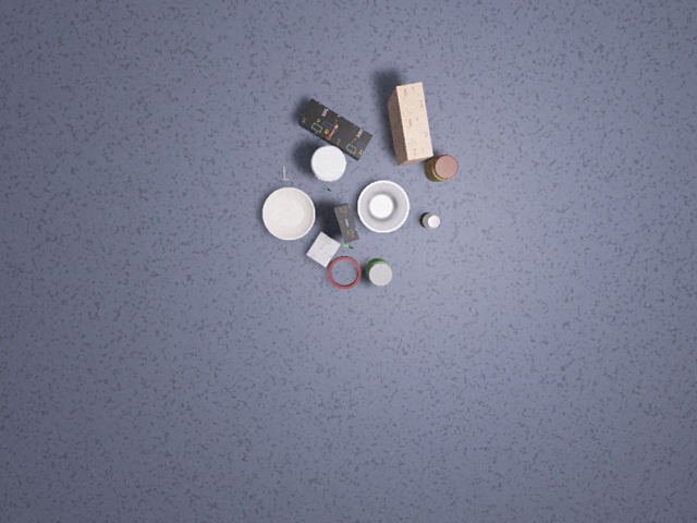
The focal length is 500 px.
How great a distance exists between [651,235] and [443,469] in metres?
0.912

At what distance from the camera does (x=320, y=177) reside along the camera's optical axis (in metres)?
1.239

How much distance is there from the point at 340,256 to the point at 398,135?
14.45 inches

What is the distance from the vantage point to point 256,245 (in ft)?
4.594

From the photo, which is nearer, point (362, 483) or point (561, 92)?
point (561, 92)

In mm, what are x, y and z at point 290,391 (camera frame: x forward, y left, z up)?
(1454, 170, -379)

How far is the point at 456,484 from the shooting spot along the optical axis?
4.942 ft

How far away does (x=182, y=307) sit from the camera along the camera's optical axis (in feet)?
4.639

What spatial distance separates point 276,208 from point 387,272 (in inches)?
14.05

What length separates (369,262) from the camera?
4.570 feet

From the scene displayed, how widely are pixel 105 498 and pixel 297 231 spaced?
976 mm

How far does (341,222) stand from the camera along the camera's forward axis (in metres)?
1.227

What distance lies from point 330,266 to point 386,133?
397mm

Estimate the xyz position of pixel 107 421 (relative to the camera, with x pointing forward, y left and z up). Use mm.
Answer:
(1446, 698, -462)

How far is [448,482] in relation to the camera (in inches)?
59.23

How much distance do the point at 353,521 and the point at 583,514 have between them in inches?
27.79

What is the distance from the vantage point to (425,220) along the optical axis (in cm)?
132.3

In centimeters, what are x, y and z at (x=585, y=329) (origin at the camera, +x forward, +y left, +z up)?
(146.2, -69.4, -19.9)

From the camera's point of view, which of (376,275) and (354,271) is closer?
(376,275)

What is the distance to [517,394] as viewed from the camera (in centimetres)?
147.9
